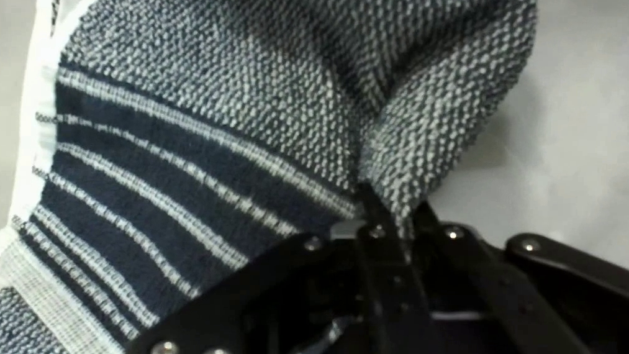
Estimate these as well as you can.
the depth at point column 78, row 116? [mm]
213 mm
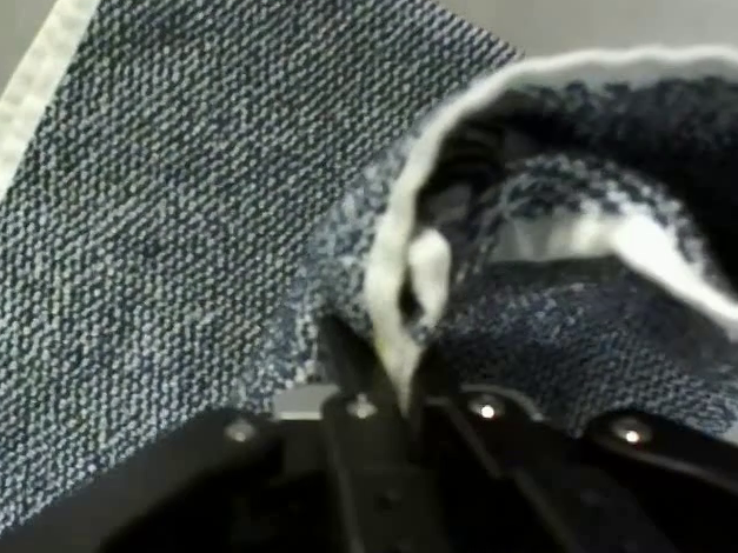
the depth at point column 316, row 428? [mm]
132 mm
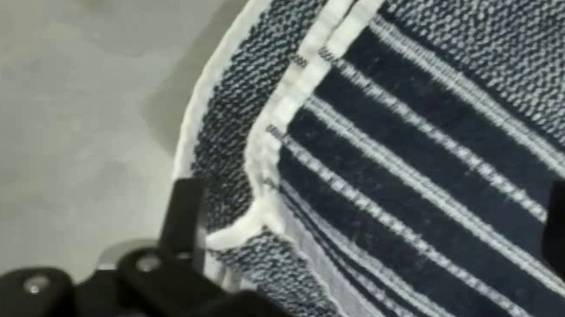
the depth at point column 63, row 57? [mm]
235 mm
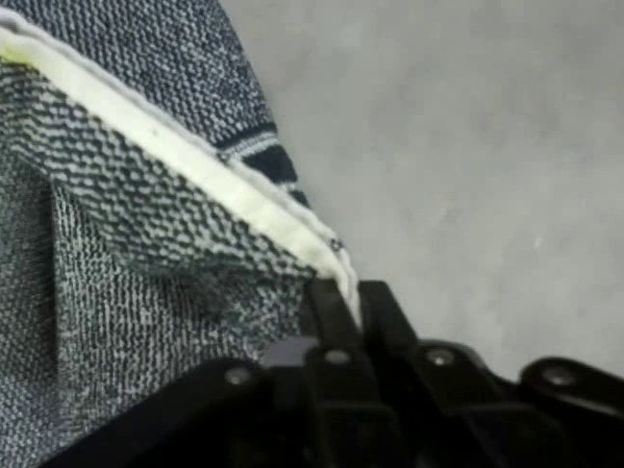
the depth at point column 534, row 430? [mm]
102 mm
